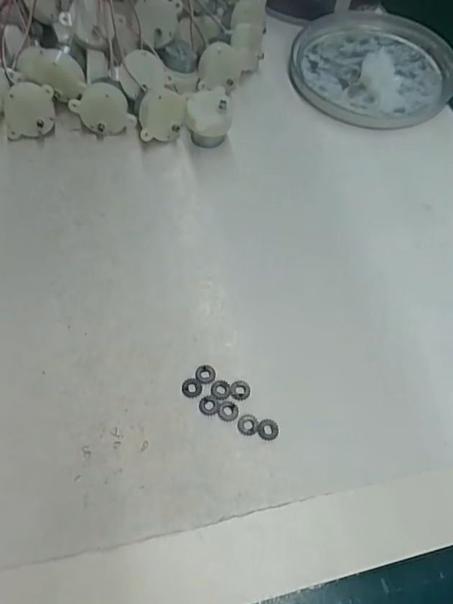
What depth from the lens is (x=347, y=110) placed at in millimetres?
354

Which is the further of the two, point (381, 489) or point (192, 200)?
point (192, 200)

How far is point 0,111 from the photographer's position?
318 mm

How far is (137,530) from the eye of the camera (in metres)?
0.205

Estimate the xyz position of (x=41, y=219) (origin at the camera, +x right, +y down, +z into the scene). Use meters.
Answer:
(-0.118, -0.052, 0.285)

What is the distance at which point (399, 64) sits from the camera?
15.25 inches

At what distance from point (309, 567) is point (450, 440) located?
9.9 cm

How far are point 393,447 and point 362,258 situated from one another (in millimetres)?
121

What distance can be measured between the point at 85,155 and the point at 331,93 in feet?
0.642

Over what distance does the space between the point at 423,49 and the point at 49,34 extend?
0.304 meters

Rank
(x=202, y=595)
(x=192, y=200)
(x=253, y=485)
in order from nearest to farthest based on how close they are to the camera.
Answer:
(x=202, y=595) → (x=253, y=485) → (x=192, y=200)

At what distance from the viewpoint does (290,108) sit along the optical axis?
347 mm

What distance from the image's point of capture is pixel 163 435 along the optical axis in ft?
0.748

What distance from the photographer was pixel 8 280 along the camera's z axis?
26.4 centimetres

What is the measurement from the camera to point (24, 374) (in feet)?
0.772

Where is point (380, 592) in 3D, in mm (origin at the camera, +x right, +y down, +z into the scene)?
(68, 129, 201)

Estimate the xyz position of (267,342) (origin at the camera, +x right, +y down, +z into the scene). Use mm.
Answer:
(23, 23, 258)

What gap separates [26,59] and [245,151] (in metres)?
0.165

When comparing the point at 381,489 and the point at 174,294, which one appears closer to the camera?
the point at 381,489

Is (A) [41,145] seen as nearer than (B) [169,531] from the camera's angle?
No

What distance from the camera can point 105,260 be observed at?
0.279m

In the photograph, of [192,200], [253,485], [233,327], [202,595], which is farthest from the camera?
[192,200]

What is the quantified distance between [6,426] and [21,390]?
0.063 feet
